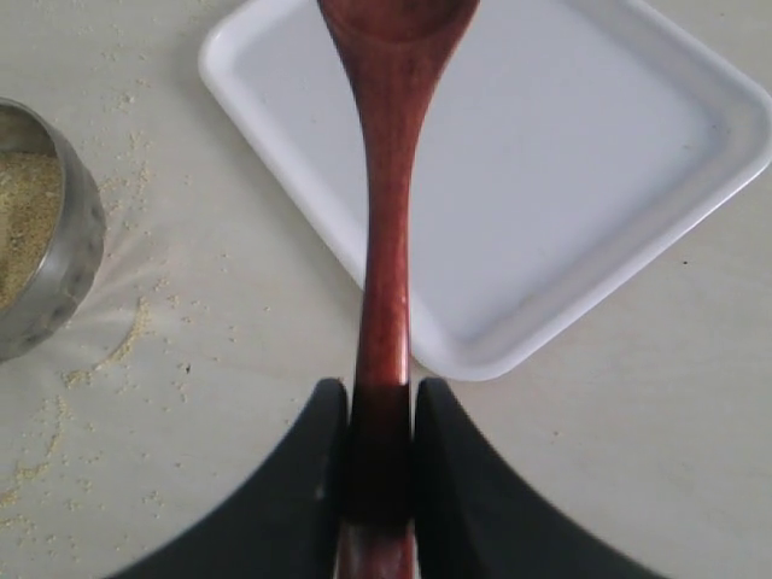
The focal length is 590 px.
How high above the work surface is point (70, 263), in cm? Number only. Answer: 5.0
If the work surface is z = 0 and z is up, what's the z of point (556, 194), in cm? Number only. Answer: 0.0
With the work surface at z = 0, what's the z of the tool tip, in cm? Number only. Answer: 14.9
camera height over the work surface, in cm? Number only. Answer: 26.9
